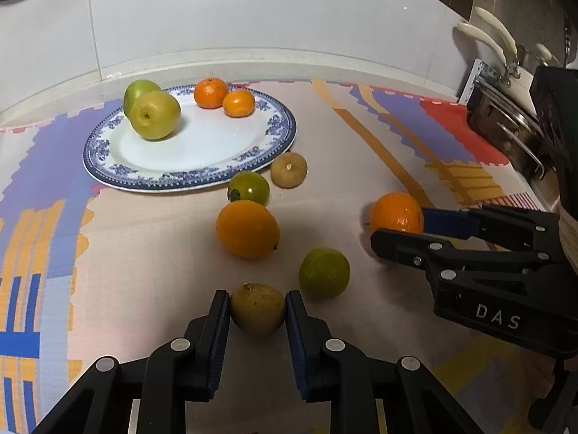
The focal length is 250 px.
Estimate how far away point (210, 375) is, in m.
0.068
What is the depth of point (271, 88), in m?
0.309
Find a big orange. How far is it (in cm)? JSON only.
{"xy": [247, 227], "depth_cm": 13.6}
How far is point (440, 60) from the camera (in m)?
0.325
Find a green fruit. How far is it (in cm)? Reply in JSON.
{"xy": [325, 267], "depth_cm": 12.7}
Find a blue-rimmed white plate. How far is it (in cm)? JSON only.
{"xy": [210, 146], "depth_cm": 22.1}
